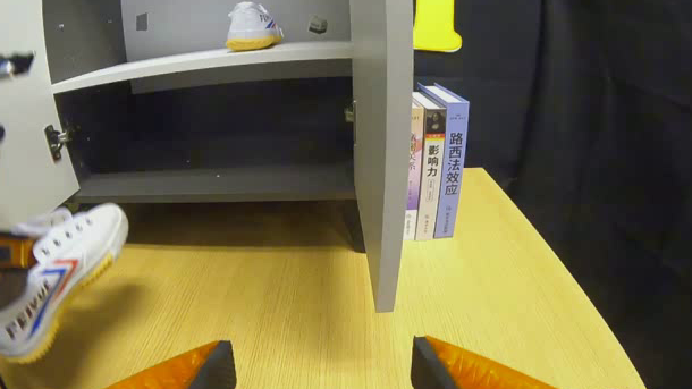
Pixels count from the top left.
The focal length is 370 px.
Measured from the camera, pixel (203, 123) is 30.0in away.
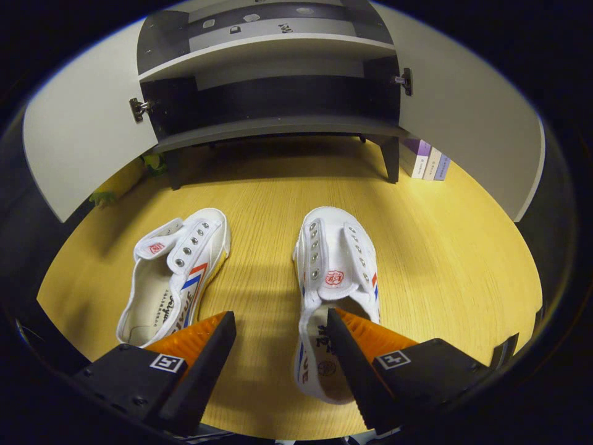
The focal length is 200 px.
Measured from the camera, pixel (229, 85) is 17.5in away.
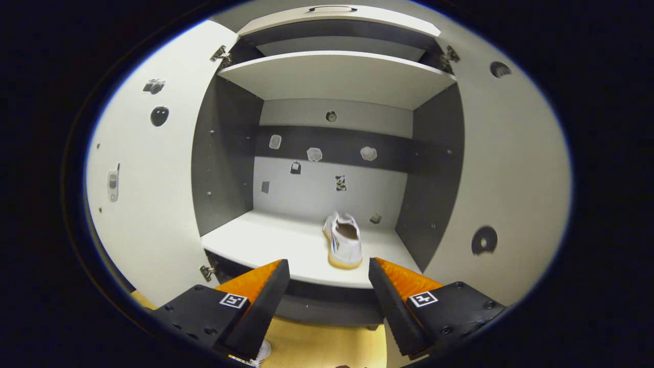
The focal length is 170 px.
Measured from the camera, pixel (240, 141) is 16.0in away.
